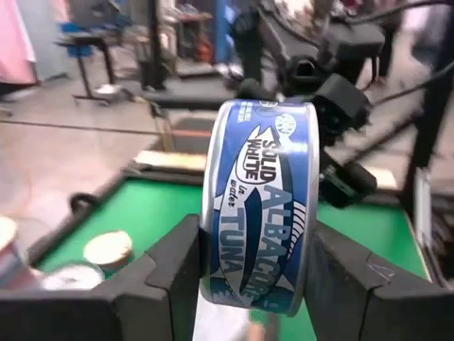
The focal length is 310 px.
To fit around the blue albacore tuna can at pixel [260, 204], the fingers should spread 3.3 cm.
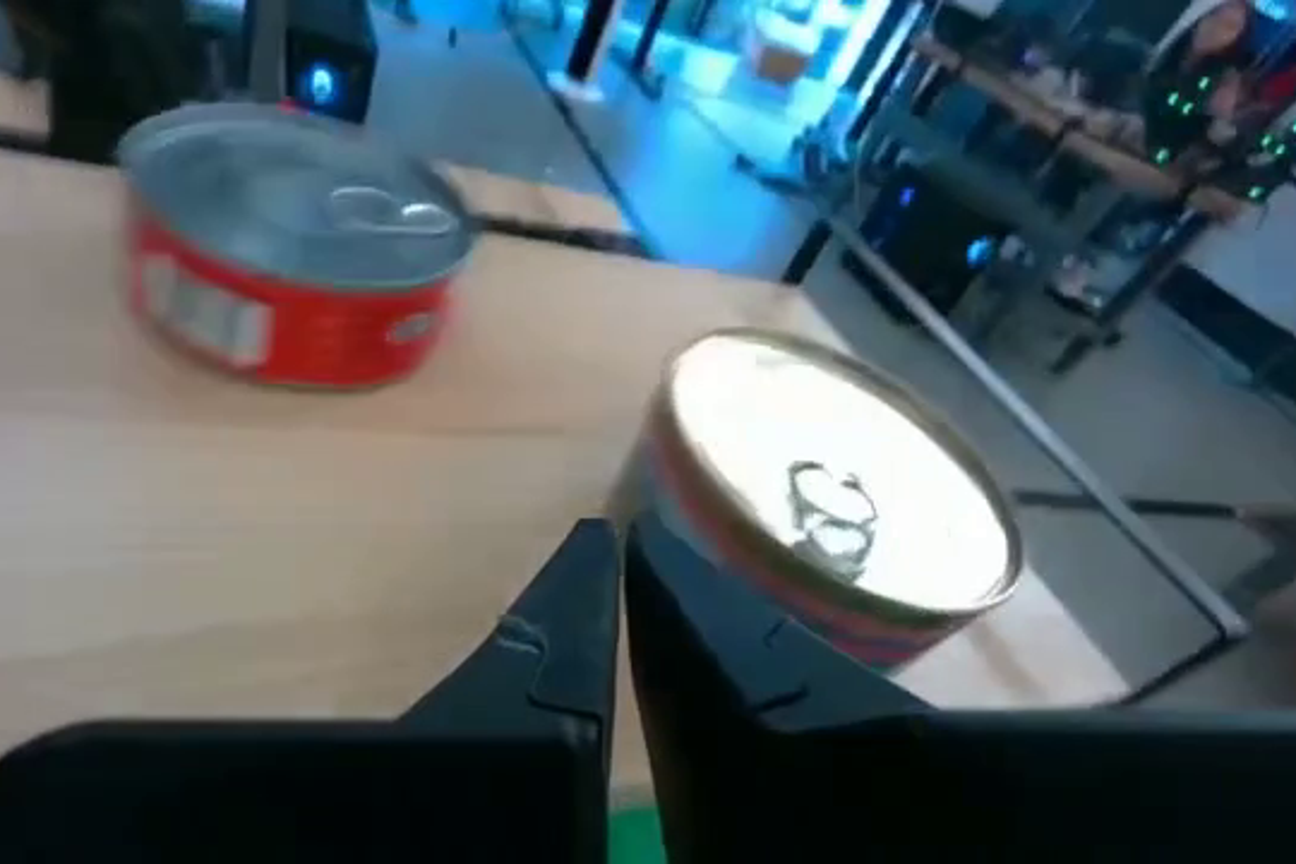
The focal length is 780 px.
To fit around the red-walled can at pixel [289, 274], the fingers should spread 7.2 cm.
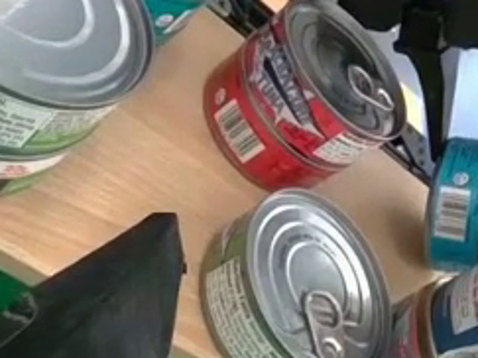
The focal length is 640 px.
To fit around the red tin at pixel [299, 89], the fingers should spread 7.7 cm.
